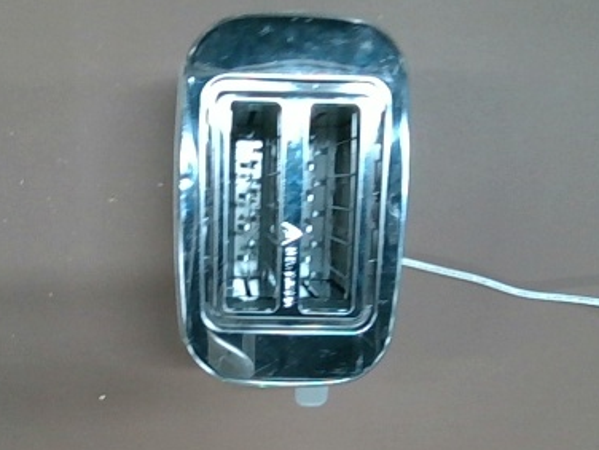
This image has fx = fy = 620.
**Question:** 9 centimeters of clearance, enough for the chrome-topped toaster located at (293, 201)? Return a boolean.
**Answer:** False

